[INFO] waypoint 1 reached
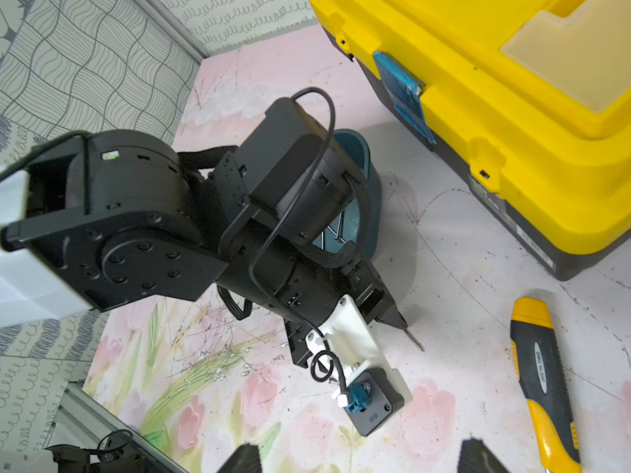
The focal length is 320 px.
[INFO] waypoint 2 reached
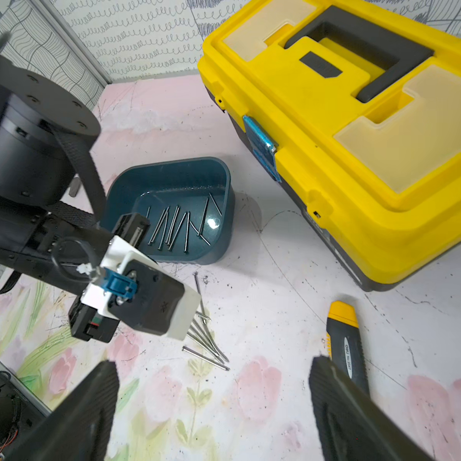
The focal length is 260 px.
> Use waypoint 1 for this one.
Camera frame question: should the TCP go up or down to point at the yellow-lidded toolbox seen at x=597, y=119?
Up, in the image.
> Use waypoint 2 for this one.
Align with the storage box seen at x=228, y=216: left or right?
Right, as far as I can tell.
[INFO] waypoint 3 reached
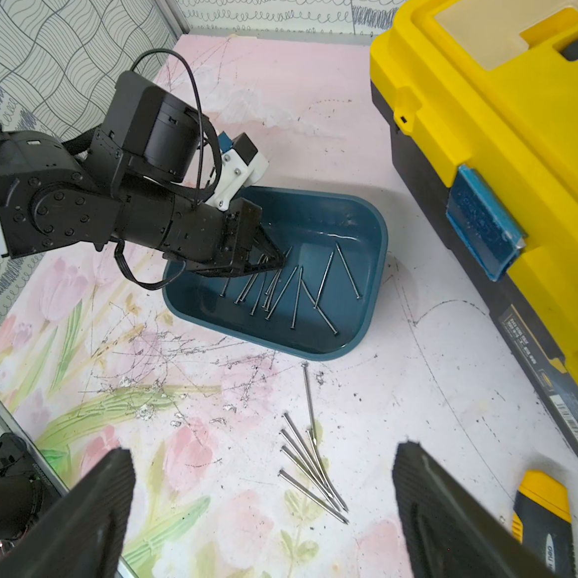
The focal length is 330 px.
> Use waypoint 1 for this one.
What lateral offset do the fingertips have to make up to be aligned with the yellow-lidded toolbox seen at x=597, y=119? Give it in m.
Just about 0.109 meters to the right.
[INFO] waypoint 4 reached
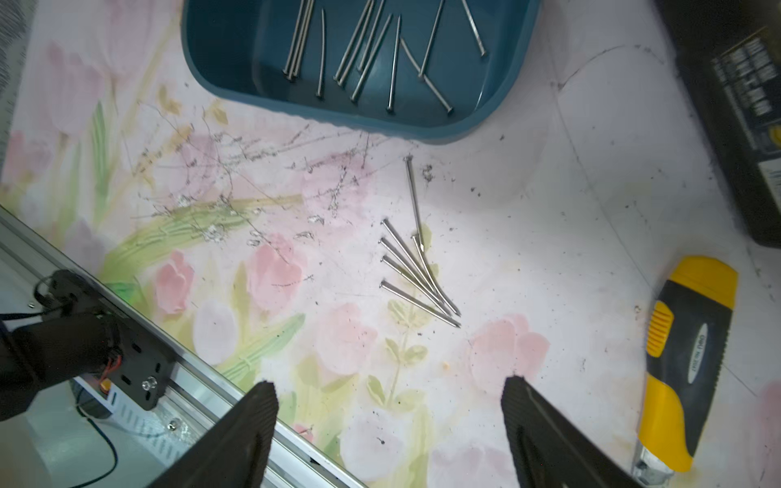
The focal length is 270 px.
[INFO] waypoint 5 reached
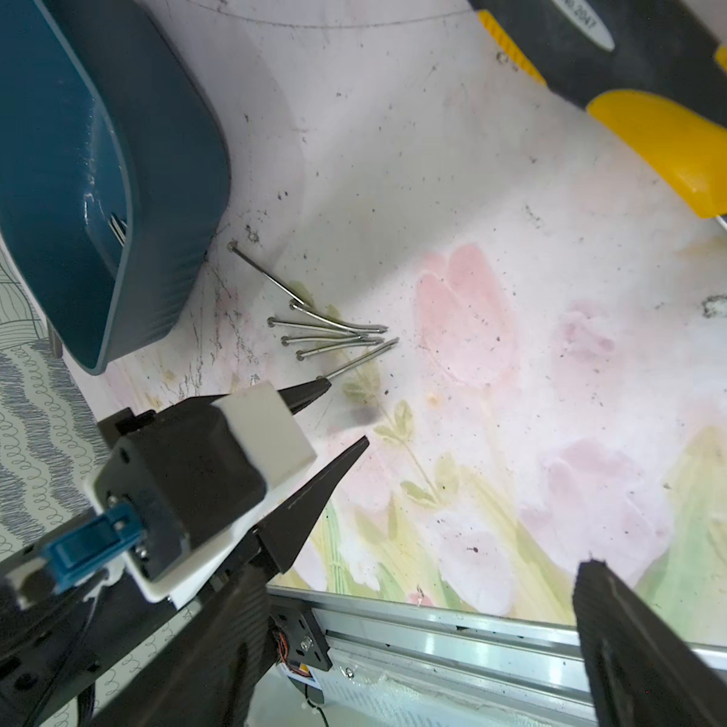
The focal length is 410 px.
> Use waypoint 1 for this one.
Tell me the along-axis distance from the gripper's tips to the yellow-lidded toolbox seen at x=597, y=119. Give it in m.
0.100 meters ahead.
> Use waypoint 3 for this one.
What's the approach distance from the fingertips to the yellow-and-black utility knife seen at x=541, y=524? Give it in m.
Approximately 0.084 meters.
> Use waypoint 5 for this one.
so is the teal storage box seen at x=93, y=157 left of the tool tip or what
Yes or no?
Yes
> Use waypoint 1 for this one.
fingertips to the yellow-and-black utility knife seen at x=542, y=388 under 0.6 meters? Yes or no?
Yes
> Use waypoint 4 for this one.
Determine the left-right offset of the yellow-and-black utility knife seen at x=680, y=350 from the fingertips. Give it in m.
0.188 meters to the right to line up with the yellow-and-black utility knife seen at x=680, y=350.
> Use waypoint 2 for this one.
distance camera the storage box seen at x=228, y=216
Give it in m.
About 0.383 meters.
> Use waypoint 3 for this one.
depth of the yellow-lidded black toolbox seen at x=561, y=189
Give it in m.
Roughly 0.175 meters from the viewpoint.
